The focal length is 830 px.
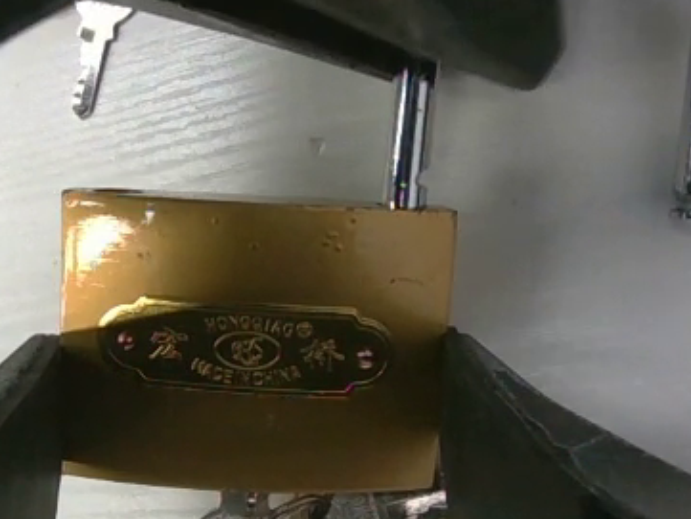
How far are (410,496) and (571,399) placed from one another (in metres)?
0.04

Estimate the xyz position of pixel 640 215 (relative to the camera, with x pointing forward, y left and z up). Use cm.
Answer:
(15.2, -5.2, 0.8)

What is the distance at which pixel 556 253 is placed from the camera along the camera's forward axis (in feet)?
0.51

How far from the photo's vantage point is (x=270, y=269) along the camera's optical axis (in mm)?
136

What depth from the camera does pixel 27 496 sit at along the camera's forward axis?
107 mm

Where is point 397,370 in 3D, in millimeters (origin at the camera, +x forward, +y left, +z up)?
(141, -8, -19)

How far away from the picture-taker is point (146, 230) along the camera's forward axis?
0.439ft

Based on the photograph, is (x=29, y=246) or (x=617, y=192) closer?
(x=617, y=192)

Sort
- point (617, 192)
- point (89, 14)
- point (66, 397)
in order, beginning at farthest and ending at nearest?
point (89, 14) → point (617, 192) → point (66, 397)

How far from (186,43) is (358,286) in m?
0.07

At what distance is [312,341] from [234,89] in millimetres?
60

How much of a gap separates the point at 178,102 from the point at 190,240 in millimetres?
47

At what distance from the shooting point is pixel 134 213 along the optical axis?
13.4 centimetres

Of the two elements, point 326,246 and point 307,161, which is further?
point 307,161

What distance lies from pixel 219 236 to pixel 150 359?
23mm

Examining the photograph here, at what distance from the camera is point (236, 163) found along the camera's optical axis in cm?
16.8

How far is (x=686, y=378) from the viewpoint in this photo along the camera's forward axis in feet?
0.49

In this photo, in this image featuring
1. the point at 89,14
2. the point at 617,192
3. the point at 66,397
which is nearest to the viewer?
the point at 66,397

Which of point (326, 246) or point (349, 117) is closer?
point (326, 246)

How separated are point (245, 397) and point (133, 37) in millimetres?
84

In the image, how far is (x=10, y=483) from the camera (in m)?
0.10

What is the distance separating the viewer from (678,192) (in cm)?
15.0

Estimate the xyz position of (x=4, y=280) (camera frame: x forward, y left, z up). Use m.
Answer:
(0.178, 0.076, -0.005)
